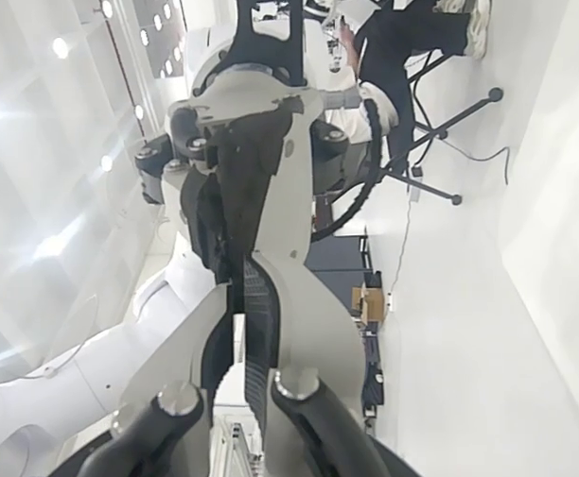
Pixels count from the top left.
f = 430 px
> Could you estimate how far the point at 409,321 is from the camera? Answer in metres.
Roughly 3.718 metres.
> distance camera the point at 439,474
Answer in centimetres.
Maybe 272.9 centimetres.
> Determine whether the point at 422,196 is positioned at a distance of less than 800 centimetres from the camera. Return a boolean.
True
